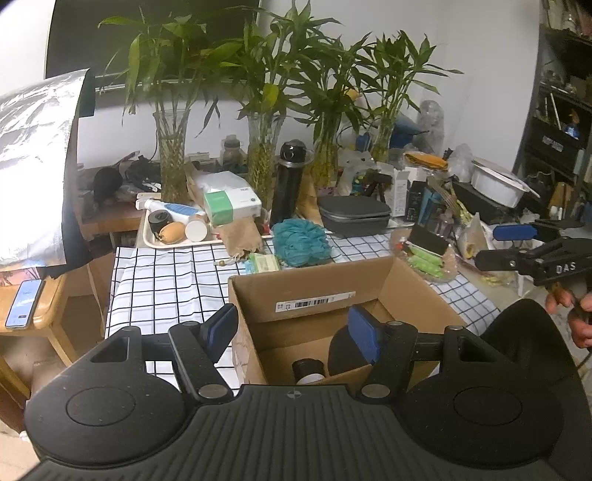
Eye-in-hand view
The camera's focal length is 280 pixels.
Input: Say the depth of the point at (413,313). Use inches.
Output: Around 15 inches.
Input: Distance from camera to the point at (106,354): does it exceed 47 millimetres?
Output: Yes
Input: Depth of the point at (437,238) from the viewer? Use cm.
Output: Depth: 74 centimetres.
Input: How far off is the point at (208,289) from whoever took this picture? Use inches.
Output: I'd say 21 inches.
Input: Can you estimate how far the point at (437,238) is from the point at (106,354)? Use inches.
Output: Close to 33 inches.
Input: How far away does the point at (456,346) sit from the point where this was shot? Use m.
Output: It's about 0.08 metres away.
